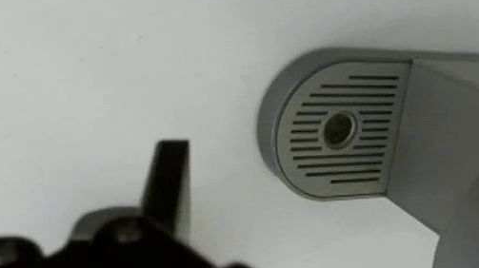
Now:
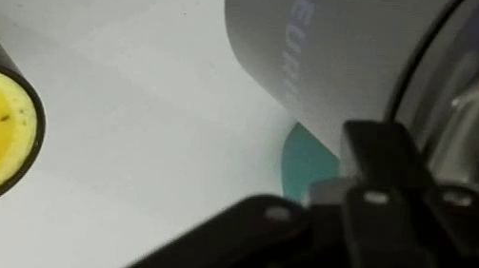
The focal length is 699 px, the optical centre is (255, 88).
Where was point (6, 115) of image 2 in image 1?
out of view
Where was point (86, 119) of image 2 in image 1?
out of view
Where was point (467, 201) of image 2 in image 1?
on the gripper
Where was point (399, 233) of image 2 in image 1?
on the gripper
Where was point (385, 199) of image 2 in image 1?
on the gripper
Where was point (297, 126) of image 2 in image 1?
out of view
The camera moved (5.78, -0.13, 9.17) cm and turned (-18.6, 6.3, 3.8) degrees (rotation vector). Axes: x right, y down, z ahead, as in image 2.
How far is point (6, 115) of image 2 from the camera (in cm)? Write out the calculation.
In image 1: out of view, so can't triangulate
Depth ≈ 34.1 cm
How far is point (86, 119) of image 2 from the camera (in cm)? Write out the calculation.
In image 1: out of view, so can't triangulate
Depth ≈ 49.1 cm
